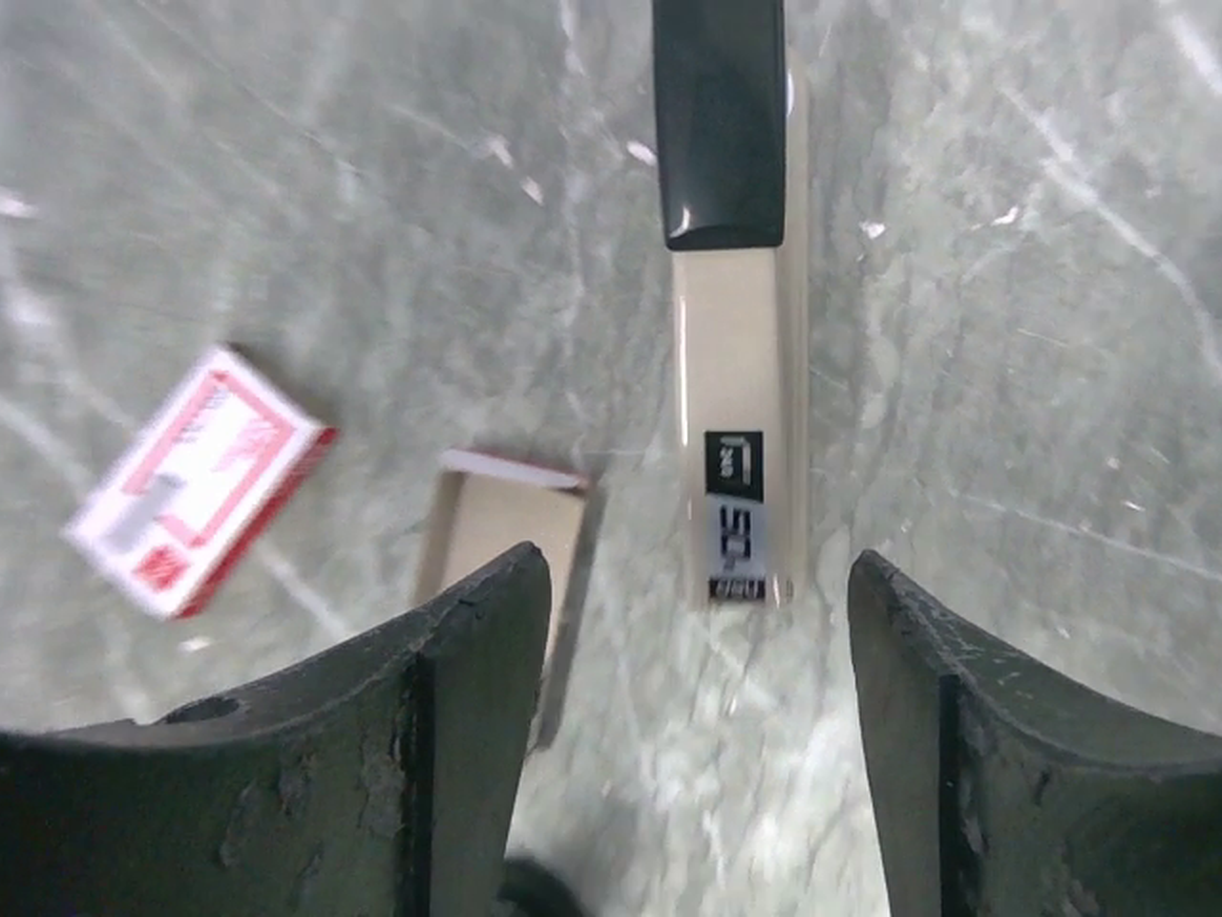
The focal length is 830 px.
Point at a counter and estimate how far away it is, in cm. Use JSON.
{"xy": [1165, 478], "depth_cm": 21.3}
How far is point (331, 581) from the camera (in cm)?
23.2
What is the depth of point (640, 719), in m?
0.224
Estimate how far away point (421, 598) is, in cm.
22.9
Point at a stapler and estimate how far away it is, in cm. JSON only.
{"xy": [741, 383], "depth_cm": 17.8}
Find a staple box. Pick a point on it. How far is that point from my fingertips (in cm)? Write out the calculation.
Where the fingertips would meet: pixel (696, 561), depth ≈ 14.9 cm
Staple box: pixel (197, 480), depth ≈ 22.4 cm
Ahead = object depth − fingertip depth = 22.4 − 14.9 = 7.5 cm
Right of the fingertips ≈ -14.0 cm
Down from the fingertips ≈ -1.3 cm
Total distance = √(ahead² + right² + down²) = √(7.5² + (-14.0)² + (-1.3)²) = 15.9 cm
